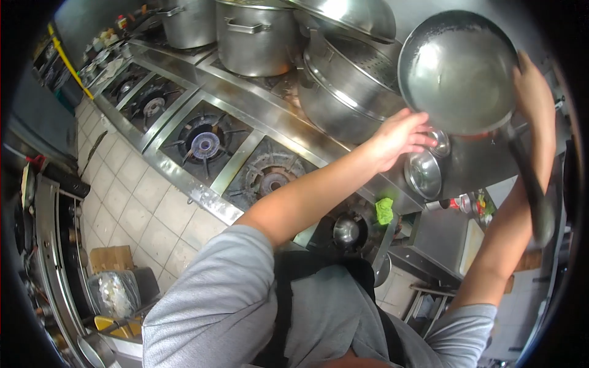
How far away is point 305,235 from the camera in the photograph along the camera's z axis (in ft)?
2.222

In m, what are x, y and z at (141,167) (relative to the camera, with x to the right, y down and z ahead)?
(-1.256, -0.136, 1.224)

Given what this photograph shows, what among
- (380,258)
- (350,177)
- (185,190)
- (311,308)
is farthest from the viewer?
(380,258)

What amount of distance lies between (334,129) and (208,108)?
21.37 inches

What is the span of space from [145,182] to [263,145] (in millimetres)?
1189

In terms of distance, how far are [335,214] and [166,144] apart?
2.486ft

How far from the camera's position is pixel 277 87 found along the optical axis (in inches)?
25.05

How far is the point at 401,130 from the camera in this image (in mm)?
243

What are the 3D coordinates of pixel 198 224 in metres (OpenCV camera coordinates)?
(-0.700, 0.315, 1.286)

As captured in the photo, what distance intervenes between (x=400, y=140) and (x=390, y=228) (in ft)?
1.966

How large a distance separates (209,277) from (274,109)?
2.178ft

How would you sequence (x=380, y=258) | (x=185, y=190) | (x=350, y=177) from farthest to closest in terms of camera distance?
1. (x=380, y=258)
2. (x=185, y=190)
3. (x=350, y=177)

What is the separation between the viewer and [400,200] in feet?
2.445

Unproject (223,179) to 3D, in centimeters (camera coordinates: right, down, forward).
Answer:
(-24.6, -1.4, 66.2)

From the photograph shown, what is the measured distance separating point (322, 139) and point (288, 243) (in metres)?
0.386

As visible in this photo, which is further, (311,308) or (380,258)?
(380,258)

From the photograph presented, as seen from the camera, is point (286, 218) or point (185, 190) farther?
point (185, 190)

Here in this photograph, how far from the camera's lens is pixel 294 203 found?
10.80 inches

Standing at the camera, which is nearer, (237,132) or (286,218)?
(286,218)

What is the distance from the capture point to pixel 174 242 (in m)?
1.208

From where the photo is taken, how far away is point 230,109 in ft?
2.516

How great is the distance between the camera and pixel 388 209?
70.2cm

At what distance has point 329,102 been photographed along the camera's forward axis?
0.461m
